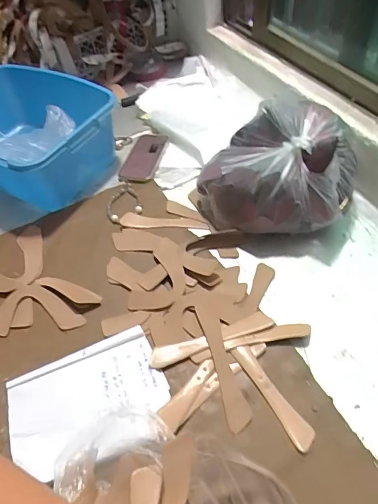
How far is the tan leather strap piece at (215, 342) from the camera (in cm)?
57.8
